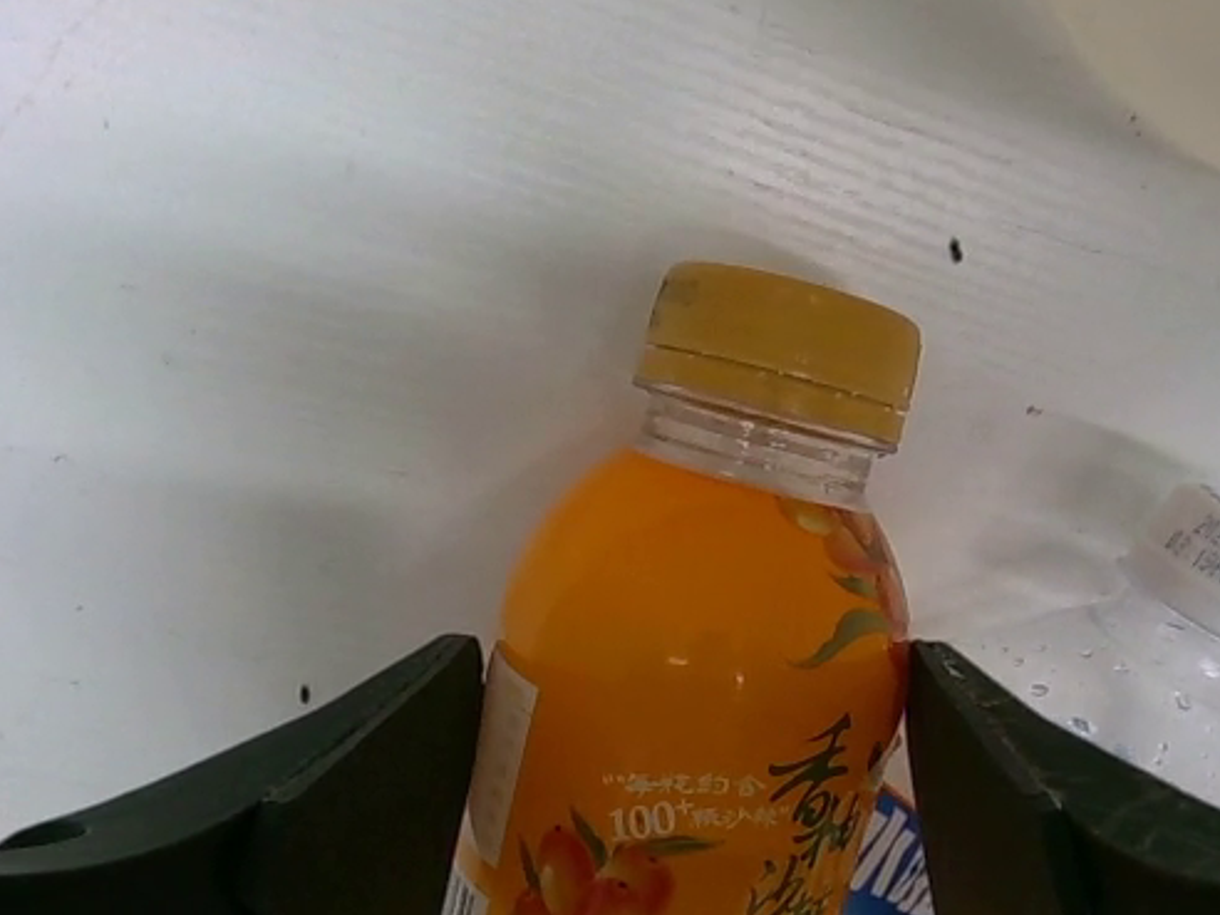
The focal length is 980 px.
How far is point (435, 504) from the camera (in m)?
0.171
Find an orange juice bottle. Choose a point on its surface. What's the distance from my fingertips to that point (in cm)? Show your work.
Where the fingertips would meet: at (690, 662), depth ≈ 14.9 cm
Orange juice bottle: at (698, 680), depth ≈ 12.1 cm
Forward = object depth − fingertip depth = 12.1 − 14.9 = -2.8 cm
Right of the fingertips ≈ 0.2 cm
Down from the fingertips ≈ -0.1 cm
Total distance = √(forward² + right² + down²) = √((-2.8)² + 0.2² + (-0.1)²) = 2.8 cm
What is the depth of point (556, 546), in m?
0.132
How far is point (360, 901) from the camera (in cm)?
10.1
